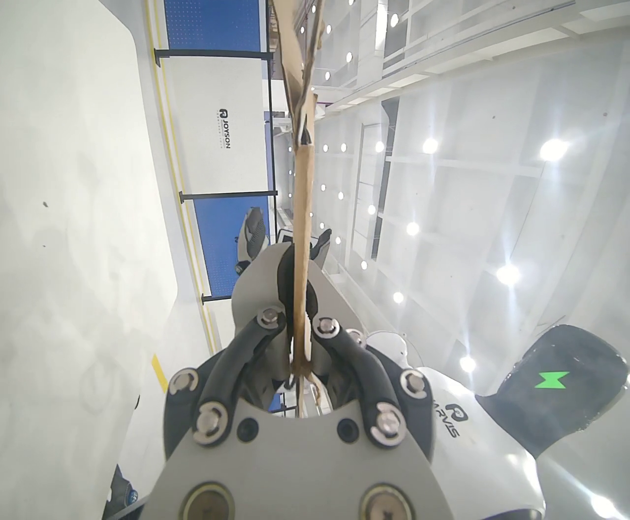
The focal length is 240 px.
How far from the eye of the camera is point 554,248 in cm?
306.1

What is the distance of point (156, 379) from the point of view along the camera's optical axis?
175.7 cm

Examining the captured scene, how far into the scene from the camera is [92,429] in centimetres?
26.1

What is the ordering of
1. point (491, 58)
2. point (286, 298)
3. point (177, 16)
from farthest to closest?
point (491, 58) > point (177, 16) > point (286, 298)

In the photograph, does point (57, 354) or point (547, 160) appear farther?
point (547, 160)

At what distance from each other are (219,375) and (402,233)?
5.724 m

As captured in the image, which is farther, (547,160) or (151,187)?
(547,160)

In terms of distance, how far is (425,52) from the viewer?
3866 millimetres

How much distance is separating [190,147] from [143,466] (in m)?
2.875

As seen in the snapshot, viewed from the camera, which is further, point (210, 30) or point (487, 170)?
point (487, 170)

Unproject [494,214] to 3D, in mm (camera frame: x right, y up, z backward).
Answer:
(3088, 798, -3626)

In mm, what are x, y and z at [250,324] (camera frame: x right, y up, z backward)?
(-19, -23, -89)

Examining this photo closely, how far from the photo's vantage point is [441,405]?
38.2cm

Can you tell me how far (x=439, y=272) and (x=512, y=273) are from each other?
3.816ft

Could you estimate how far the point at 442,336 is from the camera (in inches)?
177.61

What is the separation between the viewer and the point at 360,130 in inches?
238.01

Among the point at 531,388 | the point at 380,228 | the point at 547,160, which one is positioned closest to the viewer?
the point at 531,388

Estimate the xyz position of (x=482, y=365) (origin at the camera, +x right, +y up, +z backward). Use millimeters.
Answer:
(3153, -1752, -3938)

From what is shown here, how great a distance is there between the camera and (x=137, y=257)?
0.428 m

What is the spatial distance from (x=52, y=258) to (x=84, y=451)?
21.9cm

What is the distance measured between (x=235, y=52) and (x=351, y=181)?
15.279ft

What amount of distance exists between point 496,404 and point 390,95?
249.46 inches

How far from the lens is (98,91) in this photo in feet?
1.022
